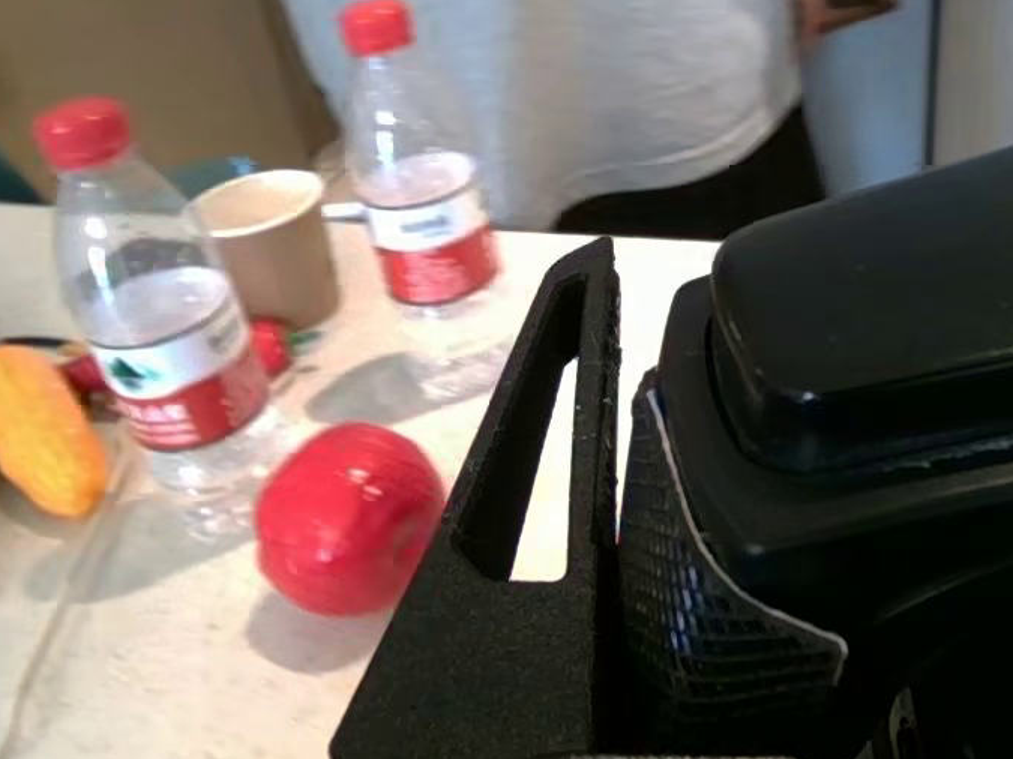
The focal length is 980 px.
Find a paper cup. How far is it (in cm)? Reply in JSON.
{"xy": [272, 246], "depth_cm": 55.0}
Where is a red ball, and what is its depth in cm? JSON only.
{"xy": [350, 518], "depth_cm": 38.6}
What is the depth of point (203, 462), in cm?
43.7
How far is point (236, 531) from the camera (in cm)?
46.8
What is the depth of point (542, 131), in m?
0.725
